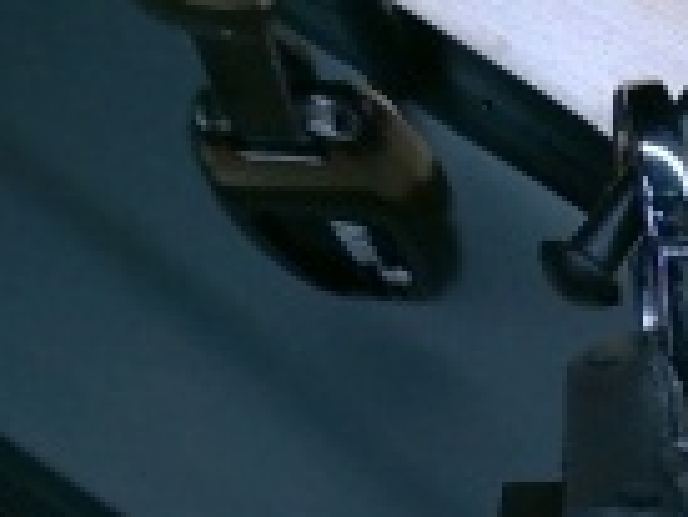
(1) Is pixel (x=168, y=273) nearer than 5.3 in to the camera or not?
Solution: no
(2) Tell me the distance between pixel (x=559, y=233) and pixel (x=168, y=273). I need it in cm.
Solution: around 10.3 cm
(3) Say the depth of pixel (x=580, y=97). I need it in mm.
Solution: around 297 mm
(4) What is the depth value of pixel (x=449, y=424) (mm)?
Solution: around 283 mm
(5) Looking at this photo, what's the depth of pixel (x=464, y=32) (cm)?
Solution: around 30.8 cm
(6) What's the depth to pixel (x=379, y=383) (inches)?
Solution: around 11.4 in
